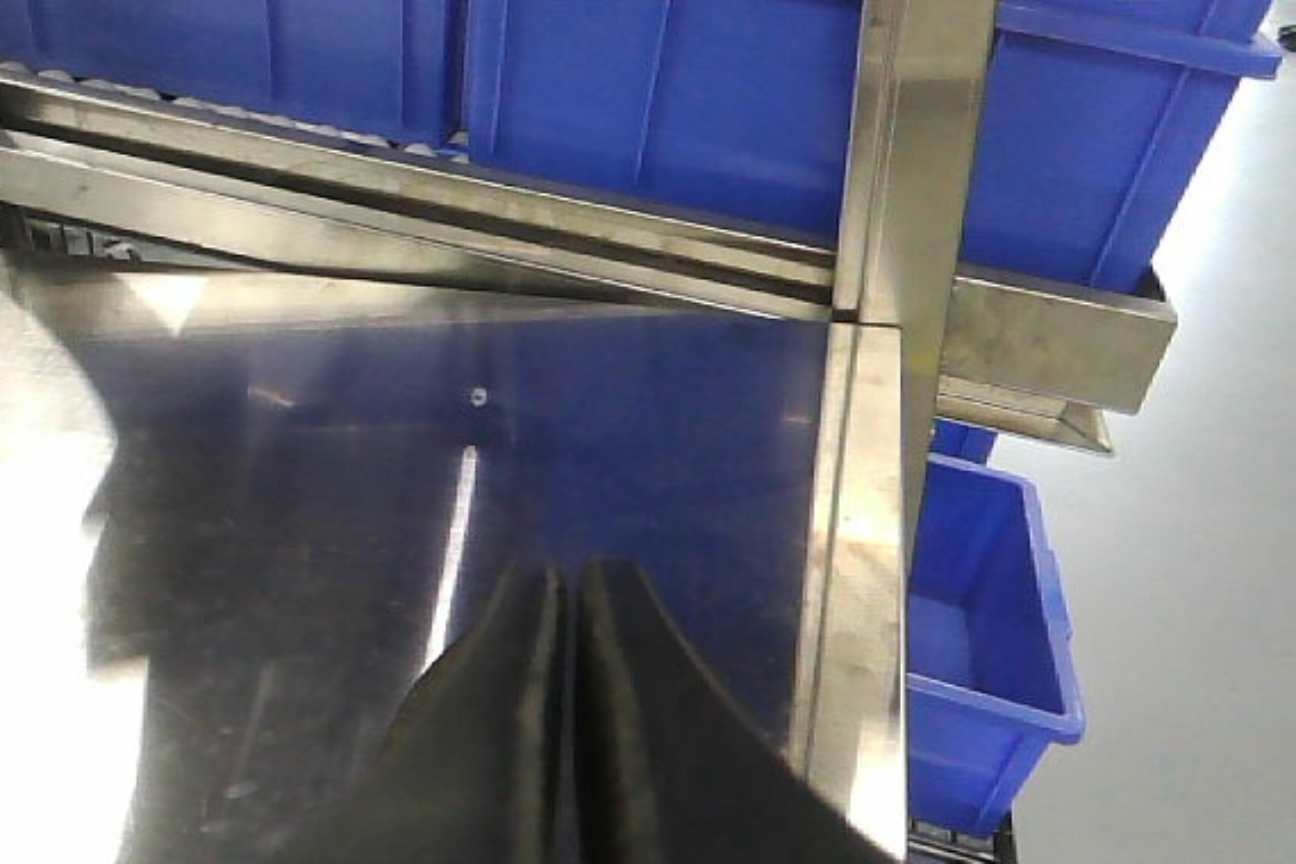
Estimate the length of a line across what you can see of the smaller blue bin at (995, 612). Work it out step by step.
Actual size ≈ 38.3 cm
Edge pixels: (995, 474), (995, 826)
Apparent size = 826 - 474 = 352 px
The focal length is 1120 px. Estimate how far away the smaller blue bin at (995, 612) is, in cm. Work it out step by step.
Depth = focal length × actual size / apparent size = 1120 × 38.3 / 352 = 121.9 cm
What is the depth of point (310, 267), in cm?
74.2
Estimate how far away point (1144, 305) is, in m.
0.668
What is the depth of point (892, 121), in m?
0.586
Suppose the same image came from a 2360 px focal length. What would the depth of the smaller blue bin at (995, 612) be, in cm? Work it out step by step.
Depth = focal length × actual size / apparent size = 2360 × 38.3 / 352 = 256.8 cm
